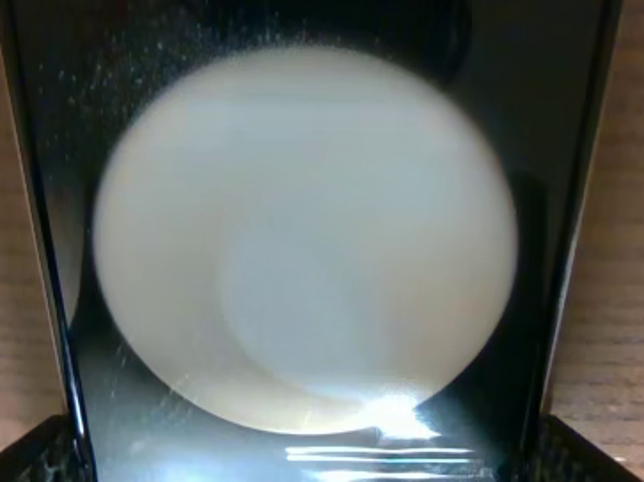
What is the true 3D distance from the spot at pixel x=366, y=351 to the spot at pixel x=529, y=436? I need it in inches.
1.2 in or so.
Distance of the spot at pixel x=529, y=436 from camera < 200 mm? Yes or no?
Yes.
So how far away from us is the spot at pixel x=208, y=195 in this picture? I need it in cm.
Somewhere near 7.4 cm.
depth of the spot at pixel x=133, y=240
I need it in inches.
About 3.0 in from the camera.
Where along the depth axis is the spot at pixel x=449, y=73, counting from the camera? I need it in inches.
Its depth is about 2.8 in.
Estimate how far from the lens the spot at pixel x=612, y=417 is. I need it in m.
Around 0.094 m.
